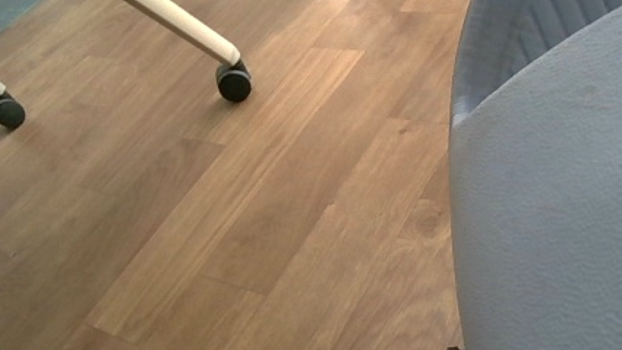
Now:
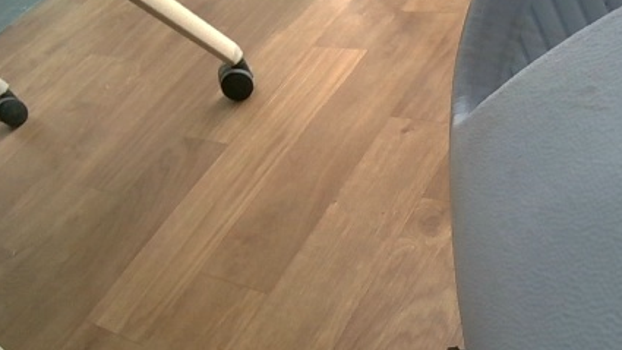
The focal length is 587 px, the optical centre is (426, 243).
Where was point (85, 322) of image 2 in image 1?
[83, 324]
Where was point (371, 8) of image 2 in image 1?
[368, 8]
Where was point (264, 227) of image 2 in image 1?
[262, 229]
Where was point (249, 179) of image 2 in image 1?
[247, 180]
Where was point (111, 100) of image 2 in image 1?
[109, 101]
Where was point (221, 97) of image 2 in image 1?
[219, 98]
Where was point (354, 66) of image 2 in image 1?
[352, 67]
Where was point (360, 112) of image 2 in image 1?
[358, 113]
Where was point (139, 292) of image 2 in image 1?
[137, 293]
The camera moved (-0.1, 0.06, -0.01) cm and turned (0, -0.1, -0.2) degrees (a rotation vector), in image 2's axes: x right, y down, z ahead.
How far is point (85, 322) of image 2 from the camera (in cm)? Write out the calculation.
Match in image 1: (83, 324)
Lens distortion: small
Corrected for the turn = (83, 324) rotated by (0, 0.1, 0.2) degrees = (84, 323)
Disparity in x = 84 − 85 = -1 px, too small to triangulate
Depth by eye ≈ 73.9 cm
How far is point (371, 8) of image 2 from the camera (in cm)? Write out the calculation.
Match in image 1: (368, 8)
Lens distortion: small
Corrected for the turn = (368, 8) rotated by (0, 0.1, 0.2) degrees = (370, 8)
Disparity in x = 370 − 371 = -1 px, too small to triangulate
Depth by eye ≈ 104.5 cm
